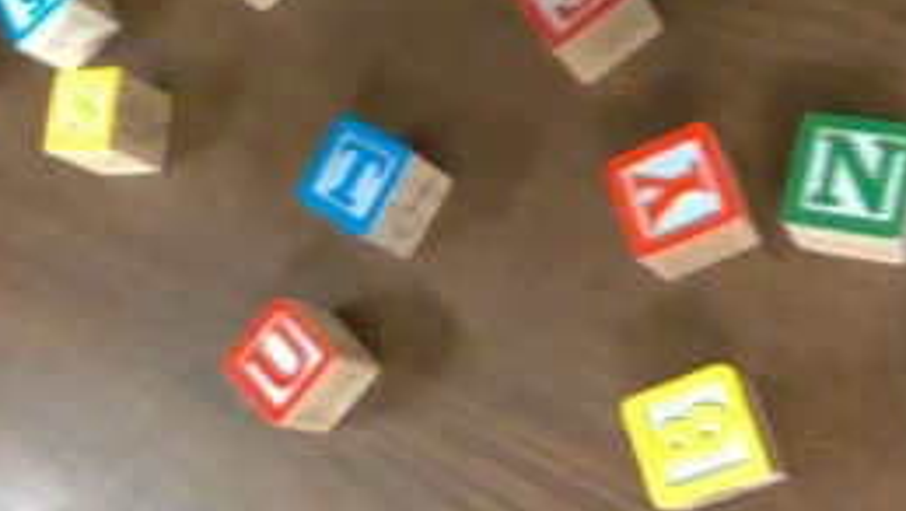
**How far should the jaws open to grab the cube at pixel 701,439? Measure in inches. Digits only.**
1.3

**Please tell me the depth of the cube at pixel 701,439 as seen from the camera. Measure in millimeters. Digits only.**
290

